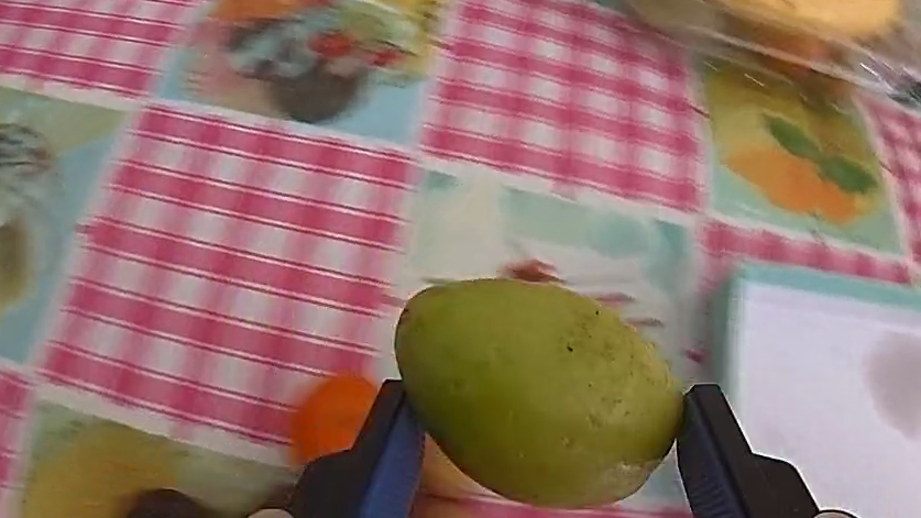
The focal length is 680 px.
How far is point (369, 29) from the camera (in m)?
0.290
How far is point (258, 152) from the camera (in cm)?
25.0
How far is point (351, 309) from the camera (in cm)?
23.3
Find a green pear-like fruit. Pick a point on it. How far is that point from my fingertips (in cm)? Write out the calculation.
Where the fingertips would meet: at (541, 395), depth ≈ 13.1 cm
Green pear-like fruit: at (552, 405), depth ≈ 9.8 cm
Forward = object depth - fingertip depth = 9.8 - 13.1 = -3.3 cm
Right of the fingertips ≈ 0.2 cm
Down from the fingertips ≈ -0.7 cm
Straight-line distance = sqrt(forward^2 + right^2 + down^2) = sqrt((-3.3)^2 + 0.2^2 + (-0.7)^2) = 3.4 cm
